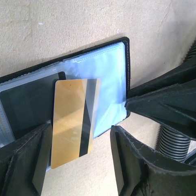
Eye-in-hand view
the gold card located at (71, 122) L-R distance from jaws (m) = 0.010 left
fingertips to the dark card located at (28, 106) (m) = 0.046
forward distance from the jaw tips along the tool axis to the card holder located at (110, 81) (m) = 0.058
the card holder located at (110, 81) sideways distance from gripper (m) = 0.029 right
